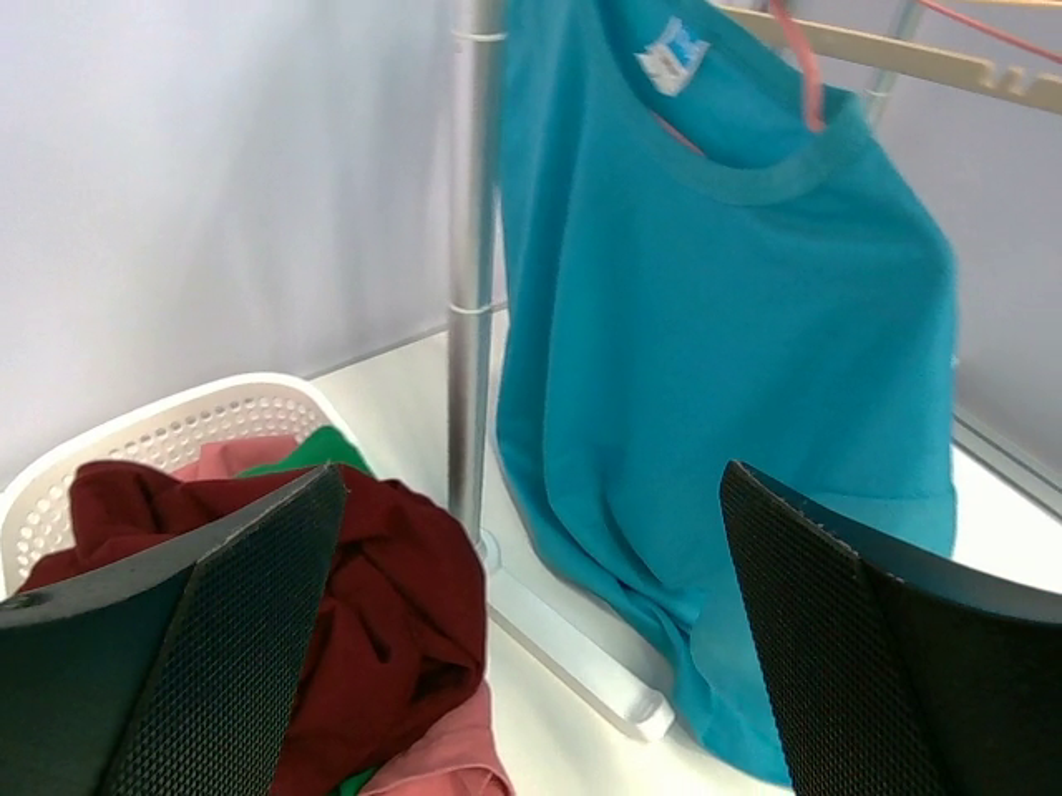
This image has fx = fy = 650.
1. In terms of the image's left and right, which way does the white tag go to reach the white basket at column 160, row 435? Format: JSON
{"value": "left"}
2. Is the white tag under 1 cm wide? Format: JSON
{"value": false}
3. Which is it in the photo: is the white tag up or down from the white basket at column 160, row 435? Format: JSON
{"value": "up"}
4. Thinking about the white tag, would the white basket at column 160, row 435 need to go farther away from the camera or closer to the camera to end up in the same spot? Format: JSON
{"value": "closer"}
